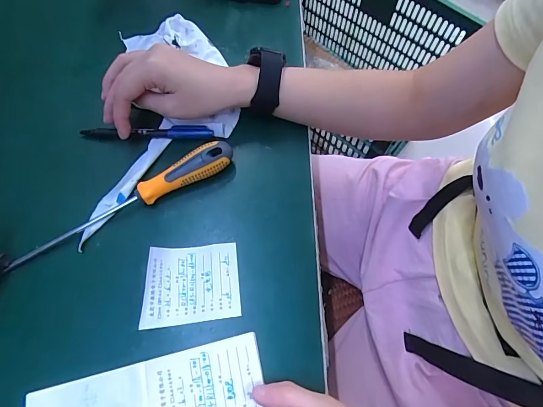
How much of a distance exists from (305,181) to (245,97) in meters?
0.104

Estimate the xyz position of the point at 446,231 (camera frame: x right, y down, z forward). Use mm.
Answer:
(196, 30, 393)

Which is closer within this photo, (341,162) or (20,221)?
(20,221)

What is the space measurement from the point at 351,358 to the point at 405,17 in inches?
35.75

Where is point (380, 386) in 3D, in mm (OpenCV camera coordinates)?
(133, 217, 448)

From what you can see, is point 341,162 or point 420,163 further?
point 341,162

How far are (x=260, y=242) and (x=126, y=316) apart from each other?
131 millimetres

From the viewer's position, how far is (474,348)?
371 millimetres

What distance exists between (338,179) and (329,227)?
7.4cm

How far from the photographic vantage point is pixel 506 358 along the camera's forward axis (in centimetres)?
36.0

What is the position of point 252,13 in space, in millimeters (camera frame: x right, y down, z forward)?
(-25, -254, 459)

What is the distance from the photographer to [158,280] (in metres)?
0.324

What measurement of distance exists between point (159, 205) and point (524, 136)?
30.6 centimetres

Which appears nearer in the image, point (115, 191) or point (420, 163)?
point (115, 191)

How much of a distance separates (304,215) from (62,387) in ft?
0.788

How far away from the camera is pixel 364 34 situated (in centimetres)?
108.7

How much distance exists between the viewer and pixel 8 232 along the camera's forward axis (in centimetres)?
35.3

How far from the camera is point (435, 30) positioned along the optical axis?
0.919m

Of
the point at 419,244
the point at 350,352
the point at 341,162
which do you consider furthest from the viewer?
the point at 341,162

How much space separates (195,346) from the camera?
1.031ft

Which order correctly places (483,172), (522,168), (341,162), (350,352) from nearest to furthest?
(522,168)
(483,172)
(350,352)
(341,162)

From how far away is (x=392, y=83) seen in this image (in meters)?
0.374

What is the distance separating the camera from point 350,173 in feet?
1.745
